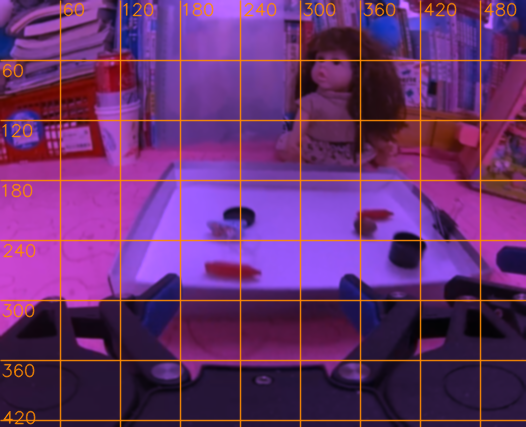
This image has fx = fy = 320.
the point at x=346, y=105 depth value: 17.9 in
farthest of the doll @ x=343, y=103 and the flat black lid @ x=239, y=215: the doll
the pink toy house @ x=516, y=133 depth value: 15.0 in
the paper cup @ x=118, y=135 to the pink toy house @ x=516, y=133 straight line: 25.1 in
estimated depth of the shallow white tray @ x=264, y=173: 15.7 in
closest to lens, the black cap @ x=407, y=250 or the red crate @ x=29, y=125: the black cap
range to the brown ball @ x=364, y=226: 12.2 in
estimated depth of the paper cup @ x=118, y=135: 17.6 in
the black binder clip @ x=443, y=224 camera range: 11.2 in
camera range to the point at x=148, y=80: 19.1 in
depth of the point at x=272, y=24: 18.7 in
